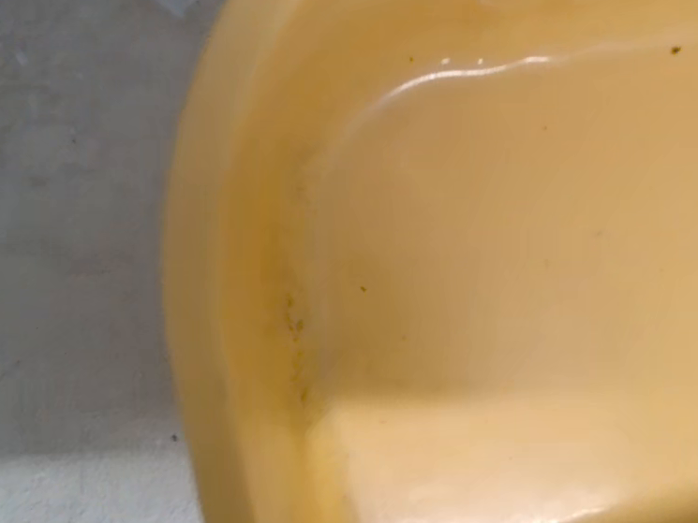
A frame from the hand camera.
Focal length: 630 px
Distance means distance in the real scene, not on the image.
The segment joining the spot at pixel (x=460, y=273) and the spot at pixel (x=578, y=34) has a length of 5.1 cm.
The distance from the camera to the spot at pixel (x=694, y=125) is 13.4 cm.
The z-distance from the camera to the spot at pixel (x=139, y=280) is 13.0 cm.
The spot at pixel (x=377, y=118) and the spot at pixel (x=414, y=477) are 7.2 cm apart.
Along the camera's viewing axis, the spot at pixel (x=460, y=273) is 13.2 cm out.
